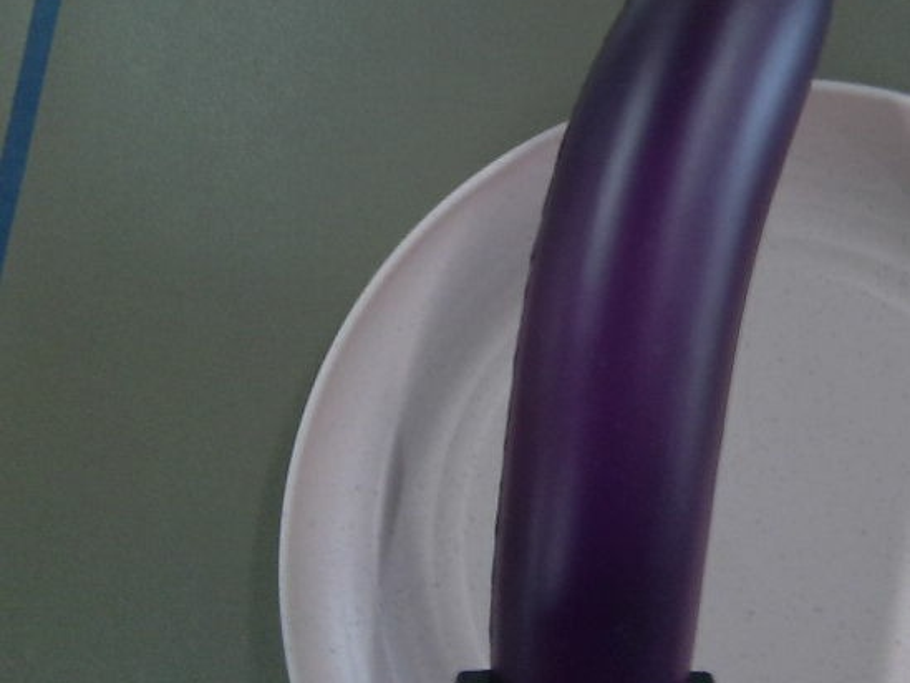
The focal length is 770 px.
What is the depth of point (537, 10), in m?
0.226
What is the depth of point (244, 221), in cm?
23.6
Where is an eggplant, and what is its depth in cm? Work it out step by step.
Position in the image: (698, 83)
Endpoints: (530, 270), (739, 315)
Size in the image = sqrt((739 - 530)**2 + (315 - 270)**2) = 214 px
Physical size ~ 3.9 cm
Depth = focal length * physical size / size in the image = 770 * 3.9 / 214 = 14.0 cm
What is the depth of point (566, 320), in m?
0.134
